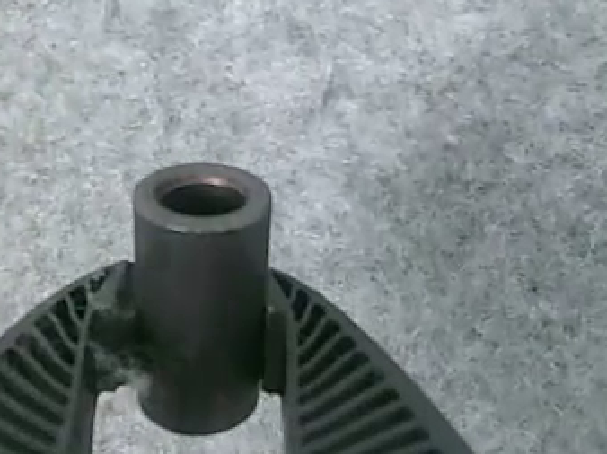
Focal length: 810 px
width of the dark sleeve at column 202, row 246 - 19 mm
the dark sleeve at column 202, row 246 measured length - 42 mm
